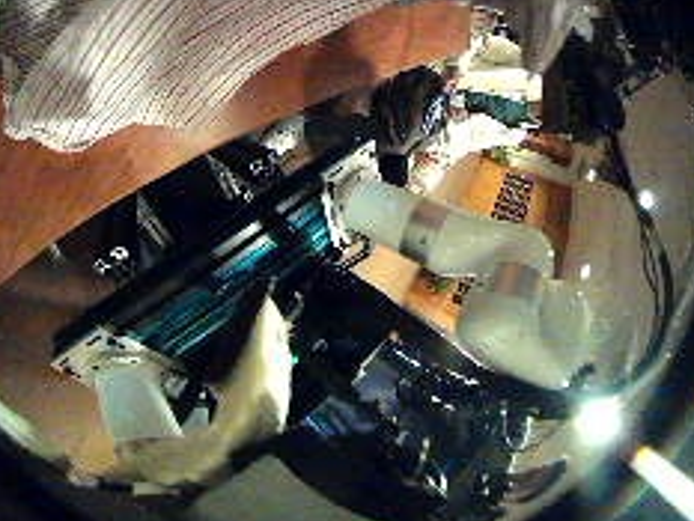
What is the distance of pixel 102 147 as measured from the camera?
0.073 m

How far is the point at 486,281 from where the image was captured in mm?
243

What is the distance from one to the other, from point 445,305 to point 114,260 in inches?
202.94

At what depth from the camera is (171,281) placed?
21.9 centimetres

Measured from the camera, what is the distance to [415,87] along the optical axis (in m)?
0.632

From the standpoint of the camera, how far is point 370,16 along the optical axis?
0.502 ft

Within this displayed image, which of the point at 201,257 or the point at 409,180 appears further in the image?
the point at 409,180

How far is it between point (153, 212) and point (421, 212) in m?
0.592

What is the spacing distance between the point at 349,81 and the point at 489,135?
0.991 meters

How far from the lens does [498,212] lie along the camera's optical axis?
481.9cm

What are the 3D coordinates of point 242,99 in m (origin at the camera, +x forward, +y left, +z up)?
(0.123, 0.075, 0.113)

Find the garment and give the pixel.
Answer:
(215,40)

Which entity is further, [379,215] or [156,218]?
[156,218]

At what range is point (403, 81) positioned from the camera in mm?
645

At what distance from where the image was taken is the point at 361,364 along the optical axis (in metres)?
0.324

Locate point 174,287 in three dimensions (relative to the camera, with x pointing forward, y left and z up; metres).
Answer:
(0.225, 0.195, -0.047)

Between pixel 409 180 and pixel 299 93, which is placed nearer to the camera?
pixel 299 93

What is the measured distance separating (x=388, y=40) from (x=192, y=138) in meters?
0.268
